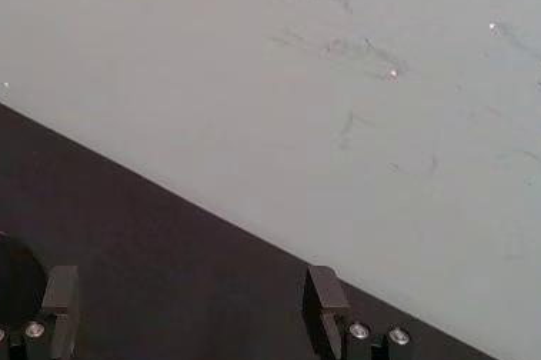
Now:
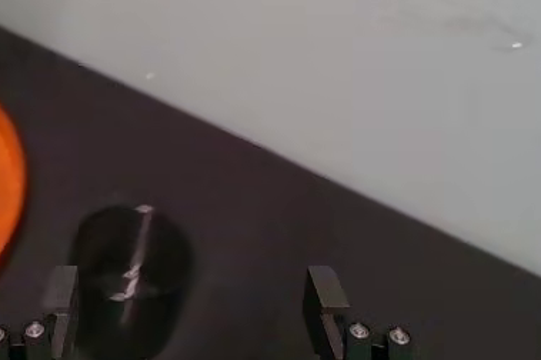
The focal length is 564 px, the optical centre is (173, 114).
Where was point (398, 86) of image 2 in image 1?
[277, 110]
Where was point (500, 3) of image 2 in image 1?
[381, 31]
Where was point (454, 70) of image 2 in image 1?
[333, 97]
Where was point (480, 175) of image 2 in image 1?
[349, 207]
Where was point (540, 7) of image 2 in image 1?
[417, 39]
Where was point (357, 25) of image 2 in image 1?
[240, 41]
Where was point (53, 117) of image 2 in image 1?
out of view
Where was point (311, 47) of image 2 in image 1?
[190, 63]
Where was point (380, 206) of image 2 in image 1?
[249, 238]
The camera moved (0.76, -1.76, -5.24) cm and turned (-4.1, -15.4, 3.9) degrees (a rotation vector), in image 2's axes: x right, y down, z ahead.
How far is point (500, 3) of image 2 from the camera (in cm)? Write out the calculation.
In image 1: (381, 31)
Lens distortion: small
Without the rotation = (381, 31) rotated by (4.1, 15.4, -3.9) degrees = (573, -49)
Shift in x = 573 − 500 = 73 px
Pixels from centre = 573 − 173 = 400 px
Depth = (focal length × move right − pixels from centre × move ahead) ÷ shift = (564 × 0.76 − 400 × (-5.24)) ÷ 73 = (428.64 − (-2096)) ÷ 73 = 2524.64 ÷ 73 = 34.6 cm
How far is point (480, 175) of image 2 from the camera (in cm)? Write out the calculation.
In image 1: (349, 207)
Lens distortion: small
Without the rotation = (349, 207) rotated by (4.1, 15.4, -3.9) degrees = (538, 156)
Shift in x = 538 − 480 = 58 px
Pixels from centre = 538 − 173 = 365 px
Depth = (focal length × move right − pixels from centre × move ahead) ÷ shift = (564 × 0.76 − 365 × (-5.24)) ÷ 58 = (428.64 − (-1912.6)) ÷ 58 = 2341.24 ÷ 58 = 40.4 cm
